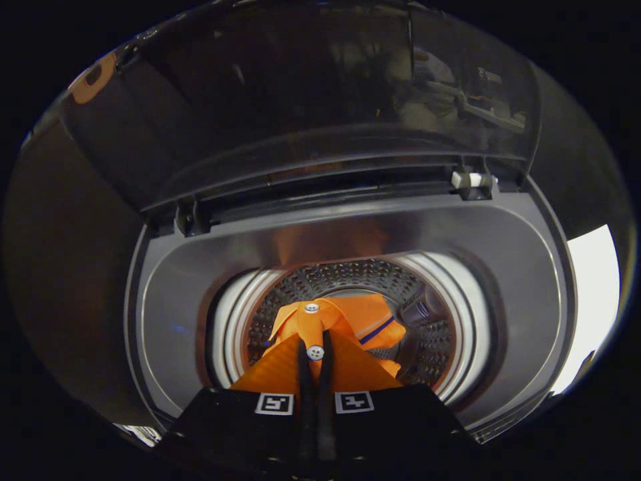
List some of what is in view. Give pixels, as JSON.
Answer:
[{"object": "drum", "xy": [416, 334]}, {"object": "orange garment", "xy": [342, 324]}, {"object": "grey top deck", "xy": [504, 267]}, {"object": "white ring", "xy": [469, 314]}, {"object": "washing machine lid", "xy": [310, 100]}]

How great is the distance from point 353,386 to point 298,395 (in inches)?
1.02

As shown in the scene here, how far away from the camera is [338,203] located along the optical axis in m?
0.156

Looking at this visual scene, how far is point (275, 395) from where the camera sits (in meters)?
0.065

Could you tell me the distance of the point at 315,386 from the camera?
0.080m

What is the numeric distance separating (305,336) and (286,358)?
2.4 centimetres

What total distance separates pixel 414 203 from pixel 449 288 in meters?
0.109

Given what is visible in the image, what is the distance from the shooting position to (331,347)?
0.373ft

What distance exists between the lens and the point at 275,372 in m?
0.089

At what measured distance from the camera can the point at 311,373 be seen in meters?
0.091

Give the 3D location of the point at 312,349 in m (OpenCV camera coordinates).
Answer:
(-0.004, 0.074, 0.111)

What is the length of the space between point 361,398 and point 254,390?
0.159 ft

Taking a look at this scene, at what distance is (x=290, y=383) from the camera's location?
0.080 metres

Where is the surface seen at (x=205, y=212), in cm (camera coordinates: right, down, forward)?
(-10.3, -2.9, 17.2)

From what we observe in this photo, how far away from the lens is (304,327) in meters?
0.132
